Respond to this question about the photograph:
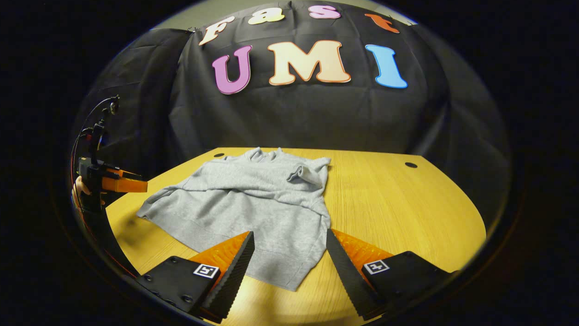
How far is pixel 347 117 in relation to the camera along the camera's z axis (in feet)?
2.07

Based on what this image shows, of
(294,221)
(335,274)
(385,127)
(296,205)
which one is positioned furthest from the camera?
(385,127)

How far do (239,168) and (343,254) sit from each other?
376 mm

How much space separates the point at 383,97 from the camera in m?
0.54

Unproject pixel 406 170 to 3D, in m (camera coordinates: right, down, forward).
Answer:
(0.449, 0.028, 0.438)

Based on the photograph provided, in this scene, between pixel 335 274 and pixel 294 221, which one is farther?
pixel 294 221

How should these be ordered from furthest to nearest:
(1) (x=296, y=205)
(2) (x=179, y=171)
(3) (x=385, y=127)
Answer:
(3) (x=385, y=127), (2) (x=179, y=171), (1) (x=296, y=205)

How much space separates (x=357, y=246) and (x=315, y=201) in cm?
19.6

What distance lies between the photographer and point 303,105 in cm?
65.3

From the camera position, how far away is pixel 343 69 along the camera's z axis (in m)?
0.53

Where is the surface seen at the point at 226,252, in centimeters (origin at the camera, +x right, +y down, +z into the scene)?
(-5.1, 8.1, 9.1)

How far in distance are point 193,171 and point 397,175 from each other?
29.67 inches

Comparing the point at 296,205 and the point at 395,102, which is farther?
the point at 395,102

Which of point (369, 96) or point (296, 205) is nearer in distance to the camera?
point (296, 205)

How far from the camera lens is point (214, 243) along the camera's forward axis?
0.592ft

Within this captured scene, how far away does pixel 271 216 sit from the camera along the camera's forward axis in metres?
0.26

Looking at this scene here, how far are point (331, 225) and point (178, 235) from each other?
282 millimetres

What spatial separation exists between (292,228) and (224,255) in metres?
0.16

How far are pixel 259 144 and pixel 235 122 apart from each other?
19.6 cm

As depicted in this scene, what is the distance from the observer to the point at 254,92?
0.66 metres

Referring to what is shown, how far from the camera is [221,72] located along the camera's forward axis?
621 mm

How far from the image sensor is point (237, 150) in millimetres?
772

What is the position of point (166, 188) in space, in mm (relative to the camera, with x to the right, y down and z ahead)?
(-371, 84, 324)
